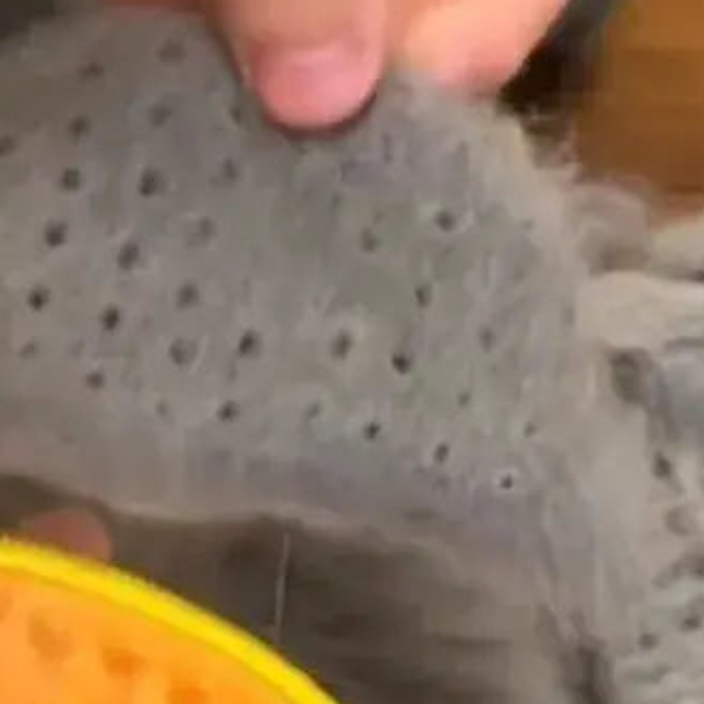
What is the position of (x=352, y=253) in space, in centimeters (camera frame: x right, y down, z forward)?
(0, -2, 45)

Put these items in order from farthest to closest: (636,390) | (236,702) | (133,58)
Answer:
(636,390) > (133,58) > (236,702)

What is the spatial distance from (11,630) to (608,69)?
0.31m

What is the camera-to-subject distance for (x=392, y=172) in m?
0.46

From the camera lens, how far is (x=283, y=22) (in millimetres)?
450

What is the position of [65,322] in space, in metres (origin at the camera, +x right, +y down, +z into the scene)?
(-0.05, 0.00, 0.45)

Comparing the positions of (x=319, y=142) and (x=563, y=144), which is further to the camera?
(x=563, y=144)

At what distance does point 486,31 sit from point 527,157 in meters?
0.03

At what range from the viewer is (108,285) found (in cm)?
45

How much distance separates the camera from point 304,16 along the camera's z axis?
0.45 m

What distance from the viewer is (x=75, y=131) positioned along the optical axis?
46 cm

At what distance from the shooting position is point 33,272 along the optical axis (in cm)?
45

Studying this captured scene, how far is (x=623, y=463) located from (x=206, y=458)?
92 mm

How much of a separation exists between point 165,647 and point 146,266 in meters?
0.08

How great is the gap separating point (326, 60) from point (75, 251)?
5cm

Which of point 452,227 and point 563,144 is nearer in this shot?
point 452,227

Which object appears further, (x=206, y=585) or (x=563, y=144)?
(x=563, y=144)

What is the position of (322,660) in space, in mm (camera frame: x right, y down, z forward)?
(-5, 50, 446)

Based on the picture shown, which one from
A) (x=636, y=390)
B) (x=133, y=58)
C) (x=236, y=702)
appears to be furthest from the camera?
(x=636, y=390)

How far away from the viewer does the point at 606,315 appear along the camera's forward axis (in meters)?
0.58

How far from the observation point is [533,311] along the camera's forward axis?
1.54 feet

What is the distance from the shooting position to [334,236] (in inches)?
17.9
